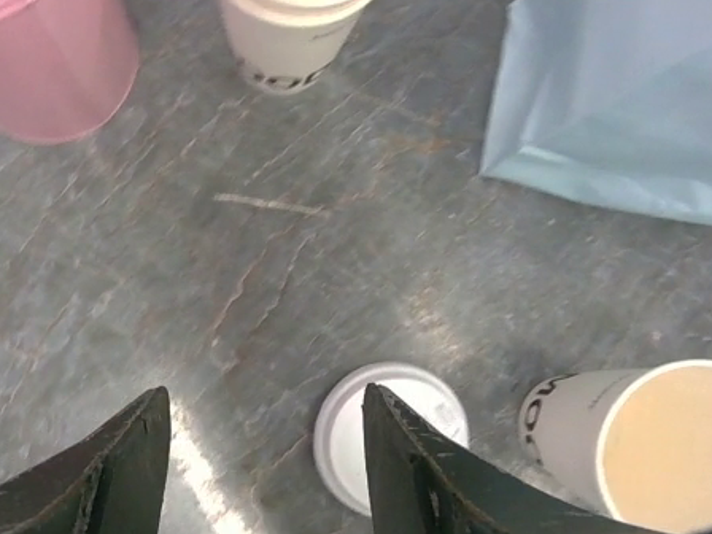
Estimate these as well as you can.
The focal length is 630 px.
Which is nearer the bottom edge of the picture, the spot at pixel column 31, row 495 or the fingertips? The spot at pixel column 31, row 495 is nearer the bottom of the picture than the fingertips.
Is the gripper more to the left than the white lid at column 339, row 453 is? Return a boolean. True
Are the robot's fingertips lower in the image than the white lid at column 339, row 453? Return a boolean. False.
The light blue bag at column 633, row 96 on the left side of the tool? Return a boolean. False
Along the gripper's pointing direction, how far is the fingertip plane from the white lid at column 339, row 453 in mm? Depth-wise, along the approach, the white lid at column 339, row 453 lies in front of the fingers by 86 mm.
